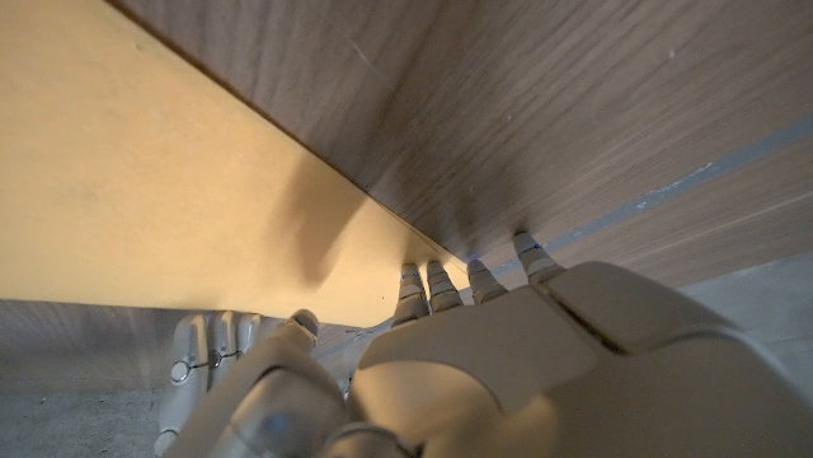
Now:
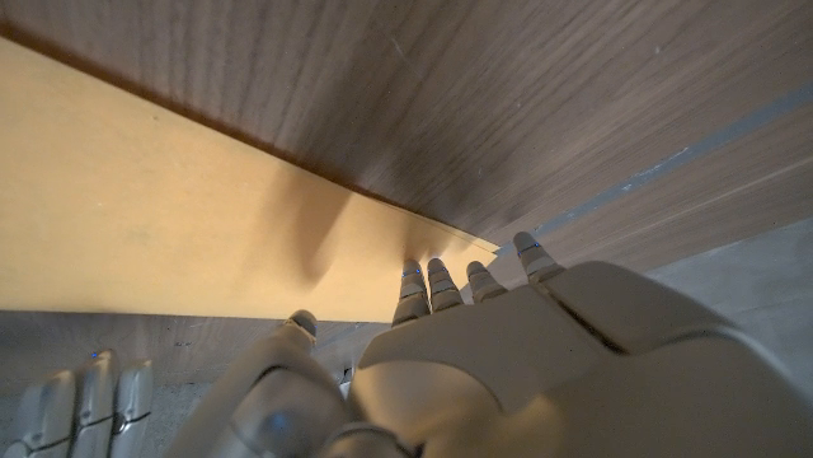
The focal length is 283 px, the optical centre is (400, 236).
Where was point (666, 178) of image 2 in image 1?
[687, 195]
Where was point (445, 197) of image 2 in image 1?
[435, 215]
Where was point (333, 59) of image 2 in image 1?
[290, 69]
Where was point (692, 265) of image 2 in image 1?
[720, 286]
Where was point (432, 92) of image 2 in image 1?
[408, 104]
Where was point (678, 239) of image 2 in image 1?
[704, 259]
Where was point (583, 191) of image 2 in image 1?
[591, 209]
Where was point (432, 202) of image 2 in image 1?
[422, 220]
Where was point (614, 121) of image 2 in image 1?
[622, 134]
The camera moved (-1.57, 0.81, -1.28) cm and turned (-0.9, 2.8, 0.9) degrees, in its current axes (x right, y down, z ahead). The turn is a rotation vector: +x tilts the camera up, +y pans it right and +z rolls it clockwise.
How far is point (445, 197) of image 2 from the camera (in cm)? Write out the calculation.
In image 1: (435, 215)
Lens distortion: small
Corrected for the turn = (435, 215) rotated by (0.9, -2.8, -0.9) degrees = (421, 210)
Shift in x = 421 - 445 = -24 px
Pixels from centre = 421 - 400 = 21 px
Depth = (focal length × move right - pixels from centre × move ahead) / shift = (283 × (-1.57) - 21 × (-1.28)) / (-24) = (-444.31 - (-26.88)) / (-24) = -417.43 / (-24) = 17.4 cm
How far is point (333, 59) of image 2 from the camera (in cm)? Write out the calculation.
In image 1: (290, 69)
Lens distortion: small, but non-square pixels can throw off triangulation
Depth by eye ≈ 9.8 cm
